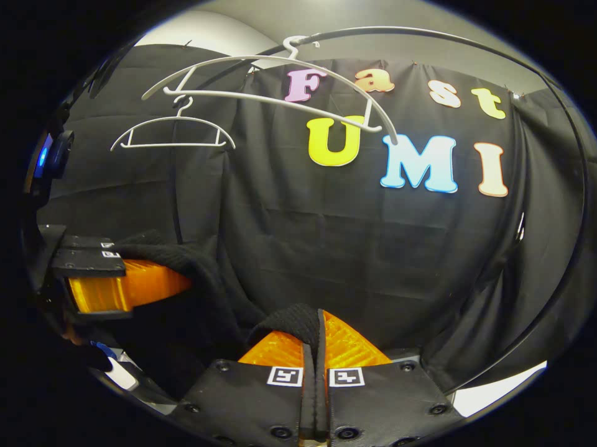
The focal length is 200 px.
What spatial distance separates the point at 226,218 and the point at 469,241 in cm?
125.1

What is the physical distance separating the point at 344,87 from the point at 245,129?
0.613 m

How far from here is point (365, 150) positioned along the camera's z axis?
31.68 inches

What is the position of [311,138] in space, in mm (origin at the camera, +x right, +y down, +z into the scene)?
(58, -477, 902)

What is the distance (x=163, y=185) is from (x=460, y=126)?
1527 mm

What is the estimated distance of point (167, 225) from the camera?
35.78 inches

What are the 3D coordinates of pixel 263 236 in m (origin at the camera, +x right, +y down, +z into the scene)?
(-0.190, 0.081, 1.057)

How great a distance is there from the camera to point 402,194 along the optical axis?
754mm

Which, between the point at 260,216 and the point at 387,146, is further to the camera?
the point at 260,216

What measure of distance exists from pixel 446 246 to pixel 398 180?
391 mm

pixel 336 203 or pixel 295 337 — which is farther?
pixel 336 203

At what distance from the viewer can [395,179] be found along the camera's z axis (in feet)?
2.490

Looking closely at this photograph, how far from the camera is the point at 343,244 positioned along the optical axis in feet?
2.895

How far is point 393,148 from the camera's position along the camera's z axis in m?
0.750

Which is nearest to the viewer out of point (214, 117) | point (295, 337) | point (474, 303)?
point (295, 337)

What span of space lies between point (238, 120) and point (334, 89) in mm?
586

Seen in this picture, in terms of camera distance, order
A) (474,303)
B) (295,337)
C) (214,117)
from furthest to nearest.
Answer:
(214,117) > (474,303) > (295,337)

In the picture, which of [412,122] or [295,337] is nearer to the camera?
[295,337]

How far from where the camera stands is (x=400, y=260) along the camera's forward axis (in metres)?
0.775

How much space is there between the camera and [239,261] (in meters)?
1.126

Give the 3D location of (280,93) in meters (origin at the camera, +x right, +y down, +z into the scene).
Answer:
(-0.136, -0.911, 0.977)

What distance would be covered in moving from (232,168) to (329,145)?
556 mm

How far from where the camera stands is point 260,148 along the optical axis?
3.264ft
